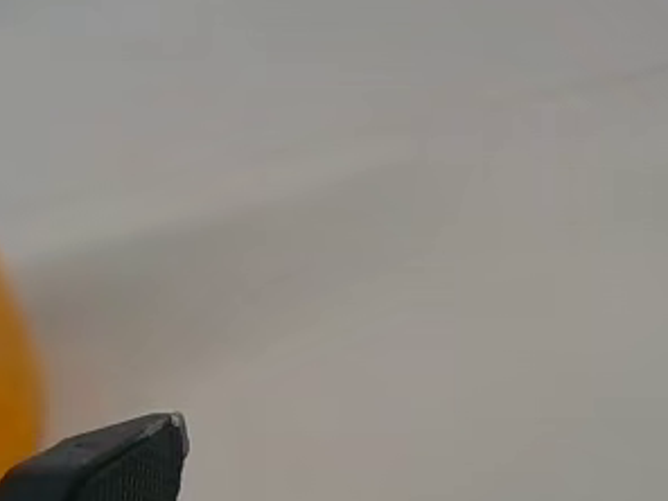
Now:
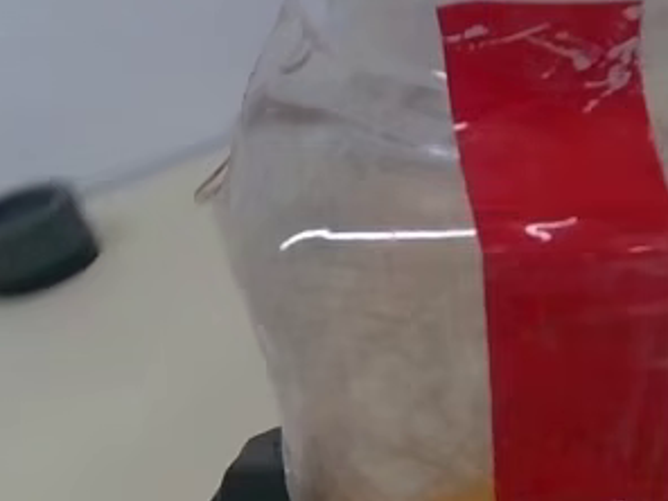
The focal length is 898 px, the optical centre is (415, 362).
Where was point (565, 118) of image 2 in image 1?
out of view
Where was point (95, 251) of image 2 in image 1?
out of view
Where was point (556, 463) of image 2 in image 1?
out of view
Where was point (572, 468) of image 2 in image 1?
out of view
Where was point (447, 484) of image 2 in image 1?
out of view
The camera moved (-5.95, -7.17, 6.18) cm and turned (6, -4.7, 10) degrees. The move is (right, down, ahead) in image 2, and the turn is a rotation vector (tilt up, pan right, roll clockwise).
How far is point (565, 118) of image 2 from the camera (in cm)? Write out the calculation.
Same point in image 1: out of view, so can't triangulate
Estimated depth ≈ 6.2 cm
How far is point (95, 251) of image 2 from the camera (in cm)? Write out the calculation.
Same point in image 1: out of view, so can't triangulate
Estimated depth ≈ 46.7 cm
